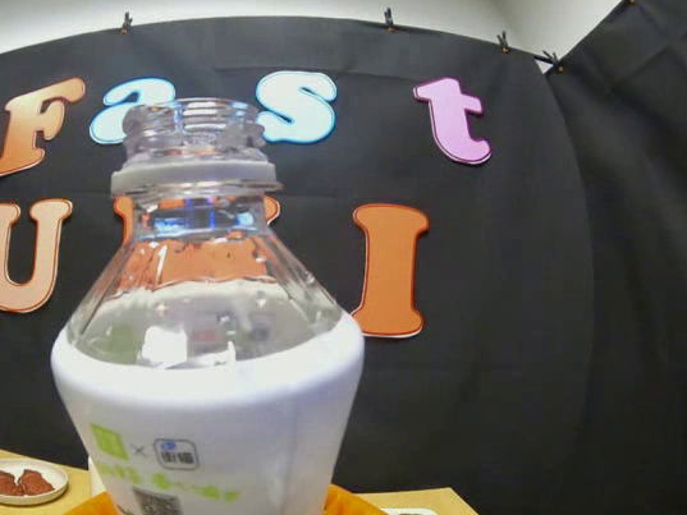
Given the small dish at pixel (18, 482) and the bottle at pixel (209, 431), return the one farther from the camera.
=> The small dish
What distance is the spot at pixel (439, 153) from the camera at? No need to be exact.
=> 38 in
What's the depth of the spot at pixel (380, 19) in this frame? No need to be exact.
=> 46 in
